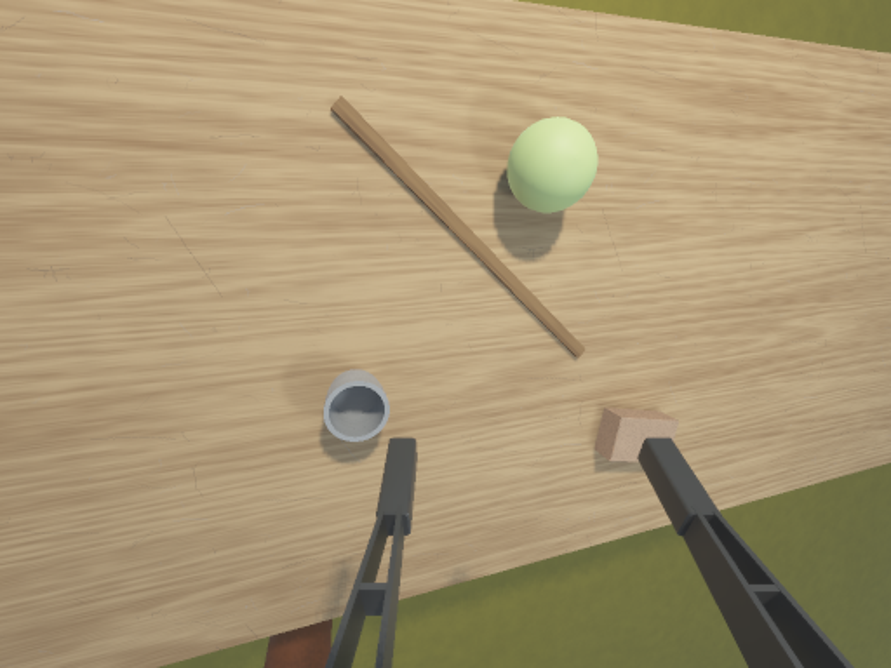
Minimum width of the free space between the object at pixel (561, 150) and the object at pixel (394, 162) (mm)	42 mm
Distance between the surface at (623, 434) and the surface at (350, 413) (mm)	265 mm
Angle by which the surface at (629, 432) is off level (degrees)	1 deg
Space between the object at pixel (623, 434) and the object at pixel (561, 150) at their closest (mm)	209 mm
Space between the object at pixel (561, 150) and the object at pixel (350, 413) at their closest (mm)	180 mm
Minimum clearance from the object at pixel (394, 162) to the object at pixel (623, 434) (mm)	69 mm
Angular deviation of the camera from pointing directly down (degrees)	20 deg
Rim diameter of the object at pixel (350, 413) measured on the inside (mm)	41 mm
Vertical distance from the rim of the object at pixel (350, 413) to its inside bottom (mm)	35 mm
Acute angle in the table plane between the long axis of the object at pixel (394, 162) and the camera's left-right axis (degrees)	43 deg
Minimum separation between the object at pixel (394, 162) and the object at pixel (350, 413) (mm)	133 mm
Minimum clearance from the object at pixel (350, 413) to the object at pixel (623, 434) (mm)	230 mm
